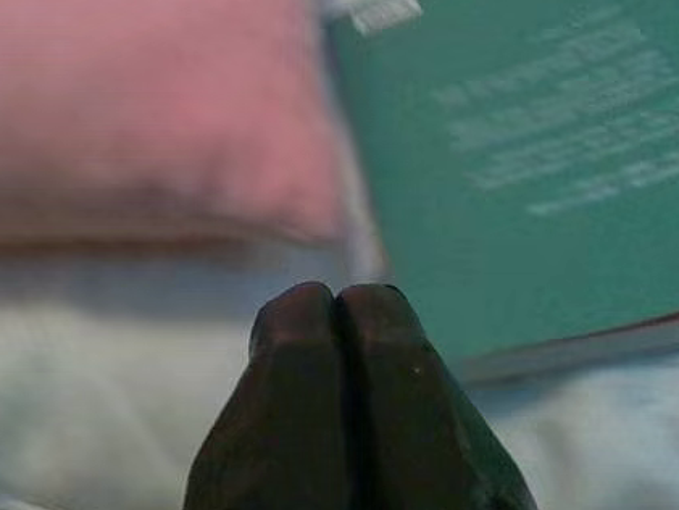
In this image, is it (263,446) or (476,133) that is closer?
(263,446)

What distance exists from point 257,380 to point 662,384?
0.681ft

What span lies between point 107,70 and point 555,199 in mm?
171

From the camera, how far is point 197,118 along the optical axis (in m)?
0.220

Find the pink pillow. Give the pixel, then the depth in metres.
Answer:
(54, 50), 0.222 metres

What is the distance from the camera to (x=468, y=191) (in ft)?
0.885

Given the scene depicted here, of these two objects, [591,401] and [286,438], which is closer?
[286,438]

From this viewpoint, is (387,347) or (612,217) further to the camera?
(612,217)

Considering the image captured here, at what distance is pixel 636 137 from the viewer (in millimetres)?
266

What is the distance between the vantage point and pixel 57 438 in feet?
0.864

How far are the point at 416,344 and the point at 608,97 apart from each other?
240 mm

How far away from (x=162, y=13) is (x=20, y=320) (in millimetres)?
143

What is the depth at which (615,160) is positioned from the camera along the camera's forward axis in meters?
0.263

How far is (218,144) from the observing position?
22.0 centimetres

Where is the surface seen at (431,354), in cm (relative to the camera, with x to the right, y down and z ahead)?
(1.0, 1.2, 7.7)

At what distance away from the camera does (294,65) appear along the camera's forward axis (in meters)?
0.239

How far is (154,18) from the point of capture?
0.226 meters

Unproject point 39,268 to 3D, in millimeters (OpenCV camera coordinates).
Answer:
(-132, 6, 281)
